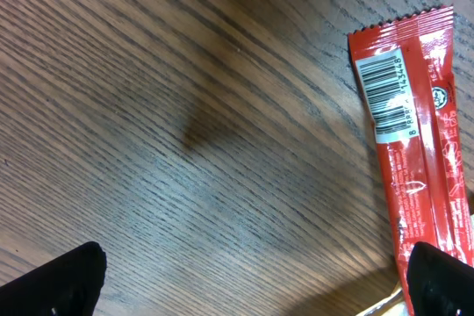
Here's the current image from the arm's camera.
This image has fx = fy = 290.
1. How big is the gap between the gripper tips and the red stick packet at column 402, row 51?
9.0 cm
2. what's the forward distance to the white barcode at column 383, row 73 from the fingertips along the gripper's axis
3.6 cm
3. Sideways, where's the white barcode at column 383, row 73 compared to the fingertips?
Right: 4.9 cm
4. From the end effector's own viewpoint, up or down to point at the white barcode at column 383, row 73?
Up
